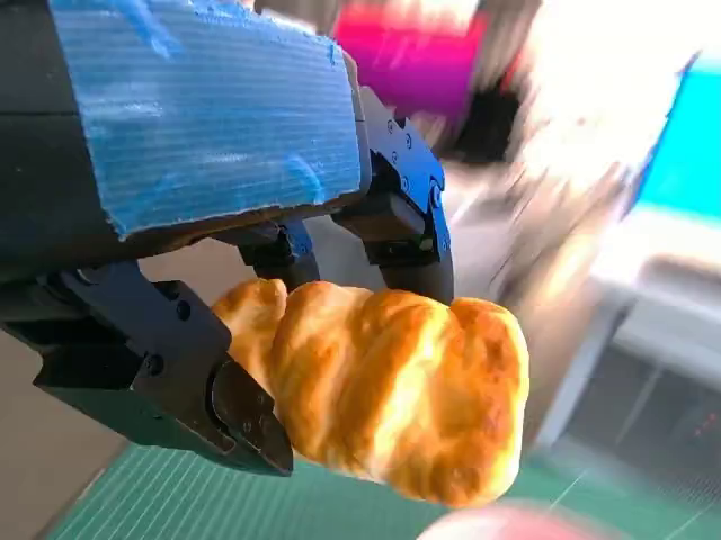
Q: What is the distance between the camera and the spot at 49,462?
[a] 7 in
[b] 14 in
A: b
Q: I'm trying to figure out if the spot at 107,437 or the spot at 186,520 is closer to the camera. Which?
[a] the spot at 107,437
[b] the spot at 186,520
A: b
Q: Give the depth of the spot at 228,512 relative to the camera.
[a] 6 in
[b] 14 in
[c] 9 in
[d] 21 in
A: b
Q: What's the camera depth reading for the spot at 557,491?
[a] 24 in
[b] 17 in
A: b
